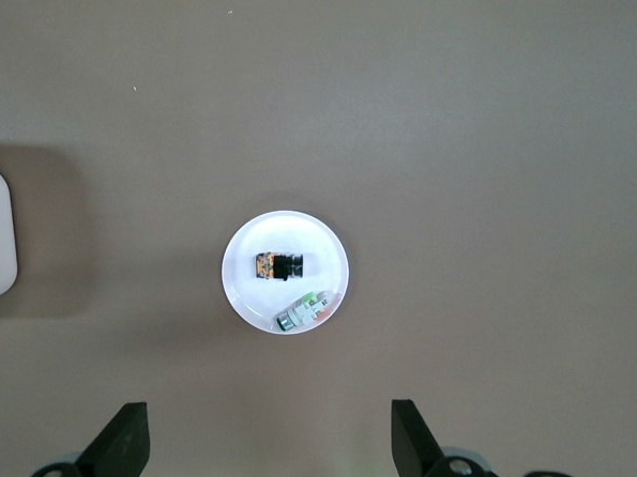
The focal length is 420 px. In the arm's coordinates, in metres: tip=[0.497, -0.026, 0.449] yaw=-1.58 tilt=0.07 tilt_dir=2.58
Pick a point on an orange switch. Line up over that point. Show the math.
Orange switch: pixel (281, 264)
Going straight down, the gripper lands at: (297, 245)
Gap right in the picture ≈ -0.022 m
Gap up in the picture ≈ -0.023 m
Picture right, in the arm's axes = (cos(yaw), sin(yaw)) = (cos(-1.58), sin(-1.58)) = (-0.009, -1.000)
Picture up, in the arm's axes = (-sin(yaw), cos(yaw)) = (1.000, -0.009)
Move = gap right × picture right + gap up × picture up = -0.022 × (-0.009, -1.000) + (-0.023) × (1.000, -0.009) = (-0.023, 0.022) m
Target = tip + move = (0.497, -0.026) + (-0.023, 0.022) = (0.474, -0.004) m
Length of the move = √((-0.023)² + 0.022²) = 0.032 m
Lined up to begin with (within 0.02 m)? 0.032 ≥ 0.02, so no
